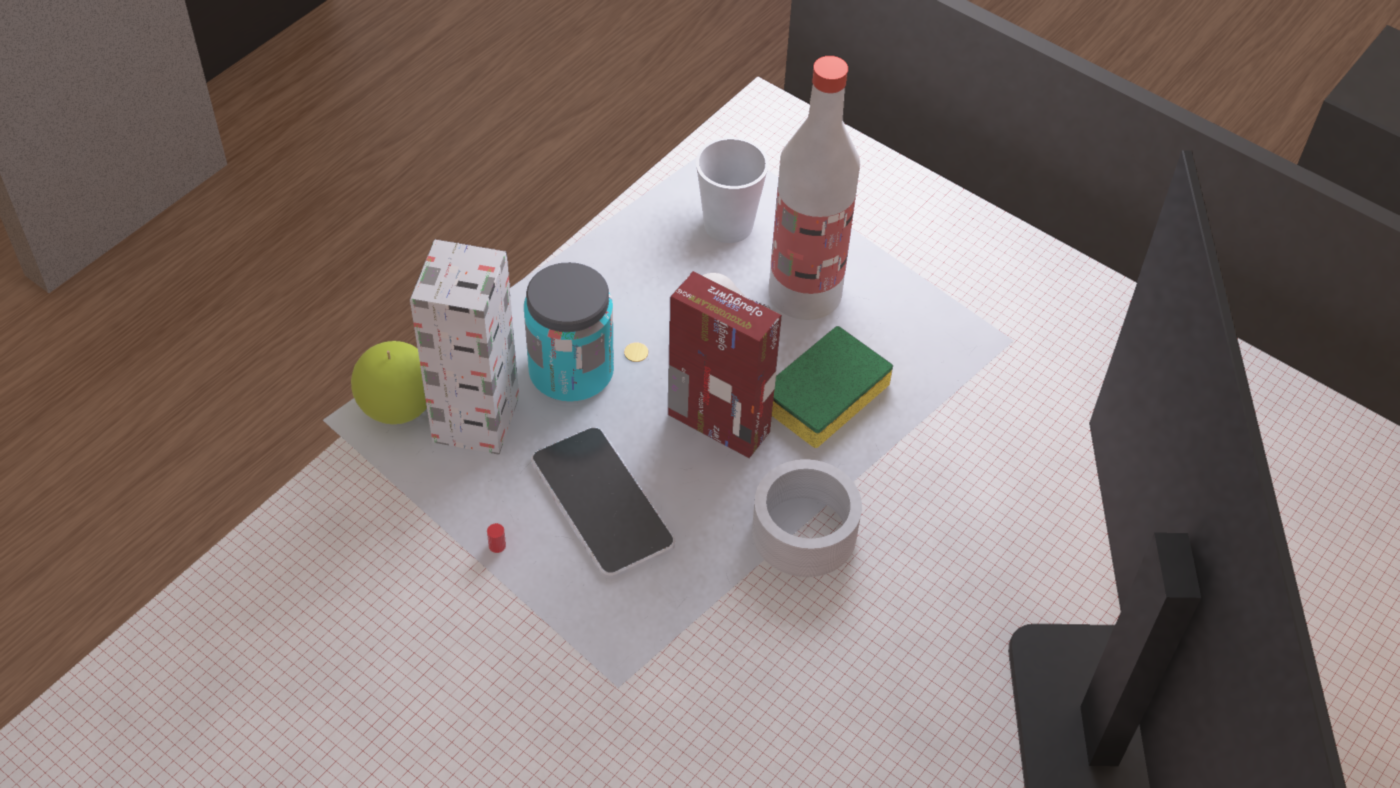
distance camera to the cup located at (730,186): 1.74 metres
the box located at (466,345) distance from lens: 1.52 metres
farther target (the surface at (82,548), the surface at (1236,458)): The surface at (82,548)
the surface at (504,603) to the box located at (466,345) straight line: 0.23 metres
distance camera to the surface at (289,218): 3.05 metres
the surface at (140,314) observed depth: 2.91 metres
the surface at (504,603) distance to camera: 1.54 metres
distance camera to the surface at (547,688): 1.49 metres
